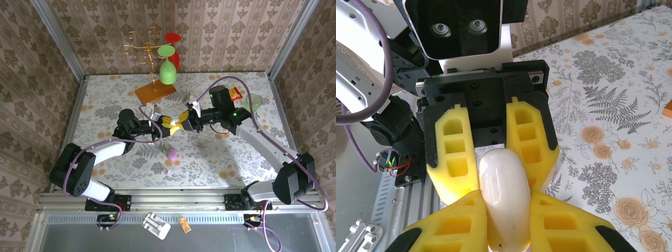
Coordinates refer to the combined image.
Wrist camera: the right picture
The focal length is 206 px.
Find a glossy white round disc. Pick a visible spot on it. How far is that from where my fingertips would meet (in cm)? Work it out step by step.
Where the fingertips would meet: at (508, 204), depth ≈ 9.3 cm
Glossy white round disc: at (505, 199), depth ≈ 7.6 cm
Forward = object depth − fingertip depth = 7.6 − 9.3 = -1.7 cm
Right of the fingertips ≈ -0.1 cm
Down from the fingertips ≈ -0.8 cm
Straight-line distance = √(forward² + right² + down²) = √((-1.7)² + (-0.1)² + (-0.8)²) = 1.9 cm
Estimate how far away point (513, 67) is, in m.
0.149
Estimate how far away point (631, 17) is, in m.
0.609
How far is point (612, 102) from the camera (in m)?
0.429
